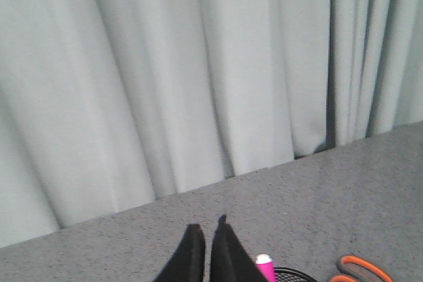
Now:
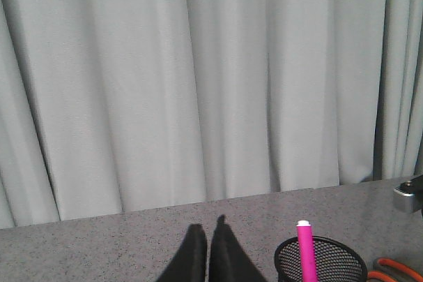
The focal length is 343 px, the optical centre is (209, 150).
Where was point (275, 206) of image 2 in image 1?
[231, 198]
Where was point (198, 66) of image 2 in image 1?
[124, 51]
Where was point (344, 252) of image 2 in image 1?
out of view
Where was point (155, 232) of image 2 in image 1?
[99, 254]
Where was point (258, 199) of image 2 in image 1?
[212, 191]
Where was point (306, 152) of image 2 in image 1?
[260, 133]
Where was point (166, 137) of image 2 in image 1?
[97, 140]
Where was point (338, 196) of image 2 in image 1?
[295, 175]
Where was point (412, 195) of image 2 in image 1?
moved
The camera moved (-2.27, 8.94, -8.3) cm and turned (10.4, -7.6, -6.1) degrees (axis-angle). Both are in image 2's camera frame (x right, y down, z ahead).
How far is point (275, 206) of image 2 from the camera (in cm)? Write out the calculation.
In image 1: (231, 198)
Lens distortion: small
Without the rotation = (231, 198) rotated by (-10.4, 7.6, 6.1) degrees = (270, 270)
Parallax in y = 270 − 206 = 64 px
Pixels from centre = 270 − 150 = 120 px
Depth = (focal length × move down − pixels from centre × move ahead) / parallax = (343 × 8.94 − 120 × (-8.3)) / 64 = (3066.42 − (-996)) / 64 = 4062.42 / 64 = 63.5 cm
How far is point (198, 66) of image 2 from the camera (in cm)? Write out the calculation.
In image 1: (124, 51)
Lens distortion: small
Without the rotation = (124, 51) rotated by (-10.4, 7.6, 6.1) degrees = (180, 112)
Parallax in y = 112 − 66 = 46 px
Pixels from centre = 112 − 150 = -38 px
Depth = (focal length × move down − pixels from centre × move ahead) / parallax = (343 × 8.94 − (-38) × (-8.3)) / 46 = (3066.42 − 315.4) / 46 = 2751.02 / 46 = 59.8 cm
